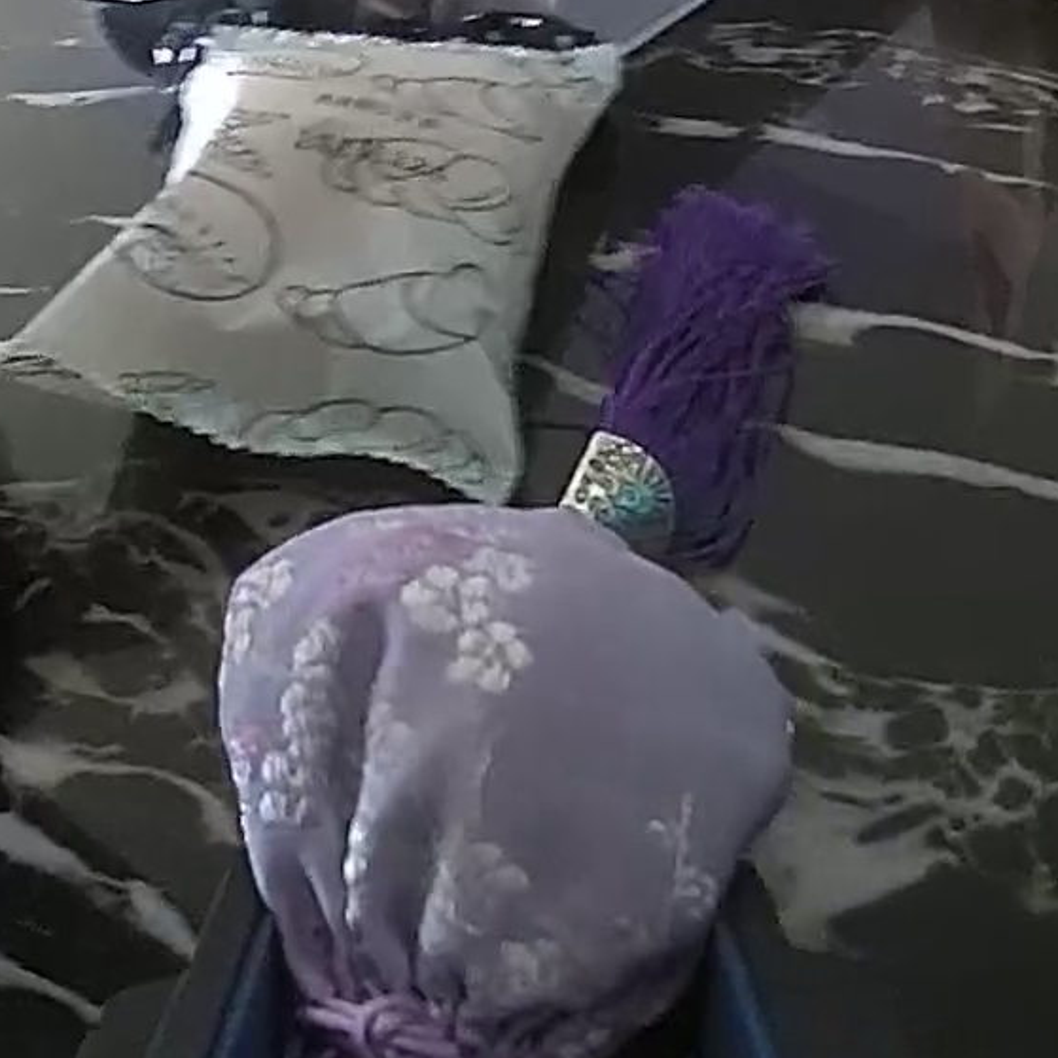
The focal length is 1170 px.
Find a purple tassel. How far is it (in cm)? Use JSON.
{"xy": [712, 352], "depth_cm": 17.5}
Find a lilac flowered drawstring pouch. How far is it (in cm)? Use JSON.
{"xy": [487, 752], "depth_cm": 10.2}
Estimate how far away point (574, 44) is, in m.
0.219
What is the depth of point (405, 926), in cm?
10.1
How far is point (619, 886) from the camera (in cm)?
10.2
